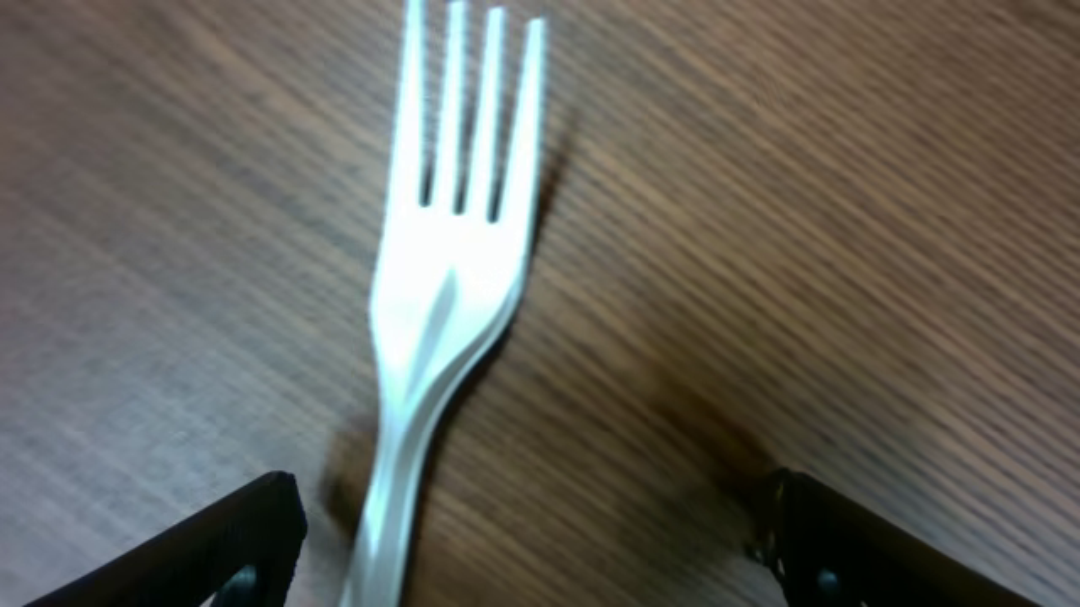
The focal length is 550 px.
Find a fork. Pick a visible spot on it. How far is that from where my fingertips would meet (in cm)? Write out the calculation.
Where the fingertips would meet: at (535, 498), depth: about 9.5 cm
Fork: at (451, 267), depth: about 10.1 cm
Ahead = object depth - fingertip depth = 10.1 - 9.5 = 0.6 cm
Right of the fingertips: about -1.6 cm
Down from the fingertips: about -4.1 cm
Total distance = sqrt(ahead^2 + right^2 + down^2) = sqrt(0.6^2 + (-1.6)^2 + (-4.1)^2) = 4.4 cm
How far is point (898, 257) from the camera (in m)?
0.098
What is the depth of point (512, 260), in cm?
10.1
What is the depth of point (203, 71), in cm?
10.7
